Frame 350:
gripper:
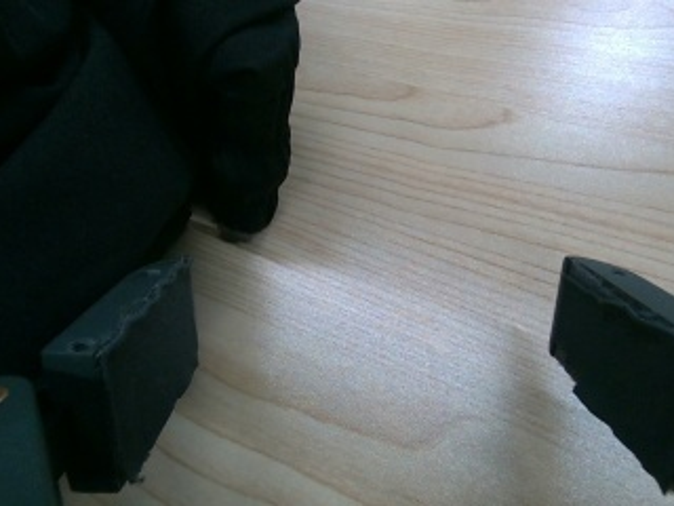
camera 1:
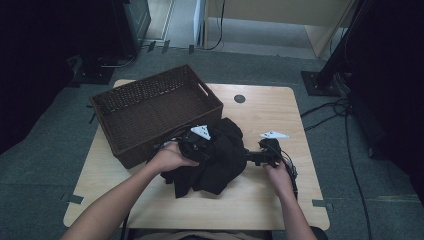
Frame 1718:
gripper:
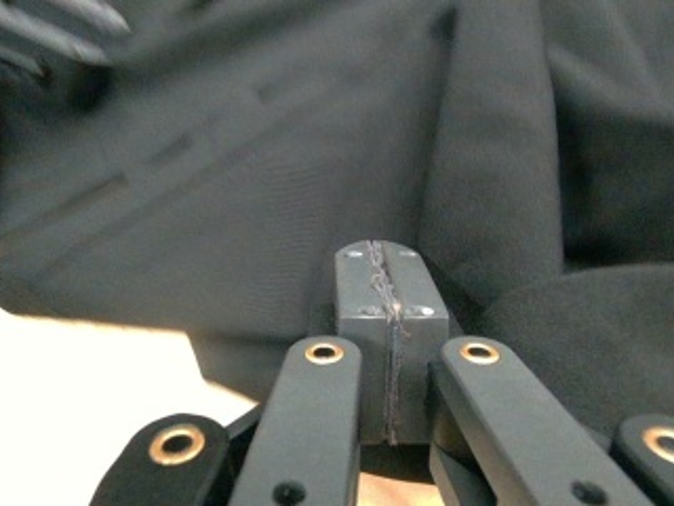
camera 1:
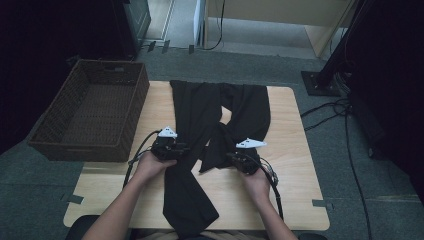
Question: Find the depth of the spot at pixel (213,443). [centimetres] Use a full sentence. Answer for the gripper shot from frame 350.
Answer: Looking through the camera, the spot at pixel (213,443) is about 11.5 cm away.

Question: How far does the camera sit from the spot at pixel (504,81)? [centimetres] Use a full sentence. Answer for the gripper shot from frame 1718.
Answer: As far as I can tell, the spot at pixel (504,81) is 16.6 cm from the camera.

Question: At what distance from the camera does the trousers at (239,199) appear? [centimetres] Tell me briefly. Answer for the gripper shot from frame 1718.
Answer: The scene depth at the trousers at (239,199) is 17.0 cm.

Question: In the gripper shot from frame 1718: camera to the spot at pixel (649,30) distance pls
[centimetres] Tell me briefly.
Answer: The depth of the spot at pixel (649,30) is 17.5 cm.

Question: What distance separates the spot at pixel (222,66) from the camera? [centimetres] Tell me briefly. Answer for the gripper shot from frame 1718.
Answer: The depth of the spot at pixel (222,66) is 19.2 cm.

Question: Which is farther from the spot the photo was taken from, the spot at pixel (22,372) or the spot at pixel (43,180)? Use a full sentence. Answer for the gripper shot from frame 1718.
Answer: Looking at the spot at pixel (22,372) and the spot at pixel (43,180), the one further back is the spot at pixel (43,180).

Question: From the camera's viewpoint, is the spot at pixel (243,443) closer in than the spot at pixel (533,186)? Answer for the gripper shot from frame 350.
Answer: yes

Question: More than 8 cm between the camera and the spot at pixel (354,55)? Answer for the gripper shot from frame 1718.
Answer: yes

